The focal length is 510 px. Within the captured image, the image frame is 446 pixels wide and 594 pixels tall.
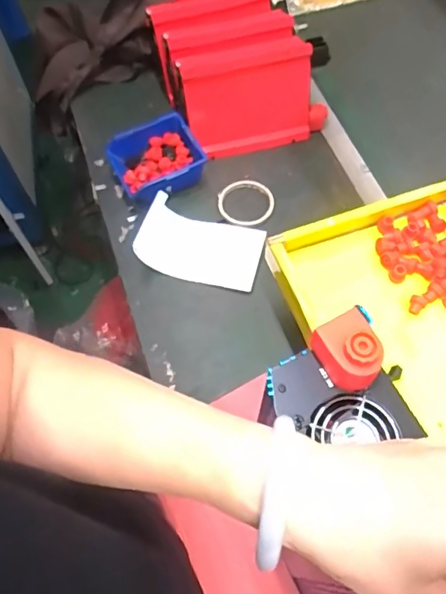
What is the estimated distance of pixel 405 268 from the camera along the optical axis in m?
0.59

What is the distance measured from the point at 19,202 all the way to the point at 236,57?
0.83m

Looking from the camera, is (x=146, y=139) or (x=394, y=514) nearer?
(x=394, y=514)

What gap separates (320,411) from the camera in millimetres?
320

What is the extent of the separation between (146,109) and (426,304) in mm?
585

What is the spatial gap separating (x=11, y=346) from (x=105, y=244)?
47.68 inches

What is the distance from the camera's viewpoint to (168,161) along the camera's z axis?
2.551 feet

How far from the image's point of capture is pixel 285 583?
58.5 cm

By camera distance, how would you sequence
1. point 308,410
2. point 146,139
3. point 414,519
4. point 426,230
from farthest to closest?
1. point 146,139
2. point 426,230
3. point 308,410
4. point 414,519

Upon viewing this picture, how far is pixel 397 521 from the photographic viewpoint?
0.24m

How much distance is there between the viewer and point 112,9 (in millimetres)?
824

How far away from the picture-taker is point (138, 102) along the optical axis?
88.0cm

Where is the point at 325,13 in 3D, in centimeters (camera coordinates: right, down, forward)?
(21.0, -58.5, 99.3)

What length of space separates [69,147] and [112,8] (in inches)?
31.52

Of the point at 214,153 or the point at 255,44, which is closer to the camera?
the point at 255,44

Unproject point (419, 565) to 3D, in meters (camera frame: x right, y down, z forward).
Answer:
(0.088, 0.119, 0.234)

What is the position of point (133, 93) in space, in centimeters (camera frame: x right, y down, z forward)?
(-16.0, -36.5, 89.3)

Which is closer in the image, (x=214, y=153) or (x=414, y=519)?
(x=414, y=519)

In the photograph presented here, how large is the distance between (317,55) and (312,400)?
61.8 cm

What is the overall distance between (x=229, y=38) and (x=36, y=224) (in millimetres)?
878

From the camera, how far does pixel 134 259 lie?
76.8 centimetres

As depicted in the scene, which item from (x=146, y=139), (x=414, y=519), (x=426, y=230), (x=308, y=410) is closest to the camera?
(x=414, y=519)

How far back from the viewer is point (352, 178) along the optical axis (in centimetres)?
82.3
